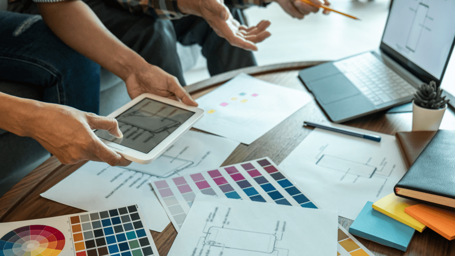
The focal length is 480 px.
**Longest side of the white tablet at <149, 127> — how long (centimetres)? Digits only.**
17.5

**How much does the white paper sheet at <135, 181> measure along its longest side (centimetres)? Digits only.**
33.2

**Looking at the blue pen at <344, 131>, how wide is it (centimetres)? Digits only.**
0.9

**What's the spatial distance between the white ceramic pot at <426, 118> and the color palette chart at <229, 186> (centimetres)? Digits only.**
36.7

